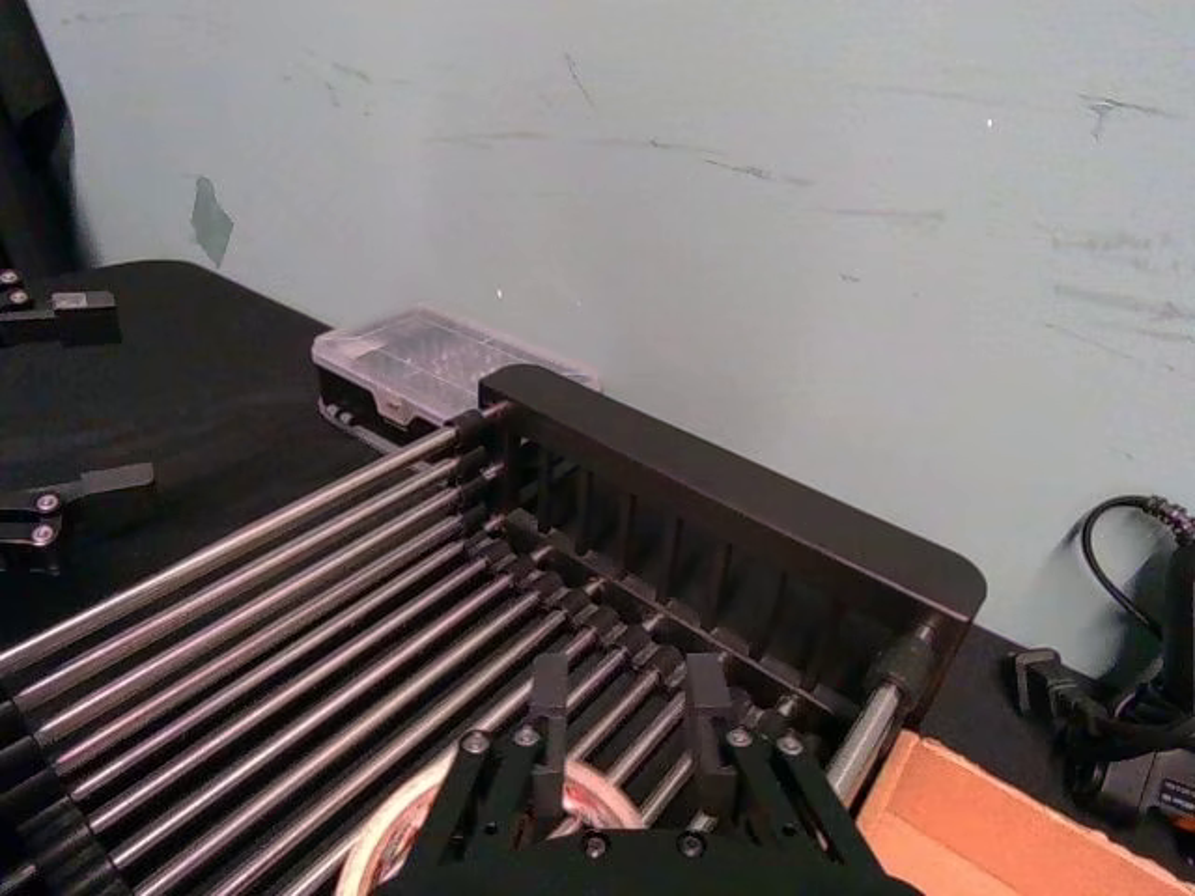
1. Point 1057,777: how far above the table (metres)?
approximately 0.000 m
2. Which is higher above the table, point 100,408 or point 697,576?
point 697,576
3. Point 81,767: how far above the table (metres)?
approximately 0.016 m
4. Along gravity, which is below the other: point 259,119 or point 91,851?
point 91,851
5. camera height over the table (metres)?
approximately 0.241 m
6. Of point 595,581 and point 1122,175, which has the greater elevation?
point 1122,175
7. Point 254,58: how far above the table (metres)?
approximately 0.182 m
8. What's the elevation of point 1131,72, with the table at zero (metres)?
approximately 0.228 m
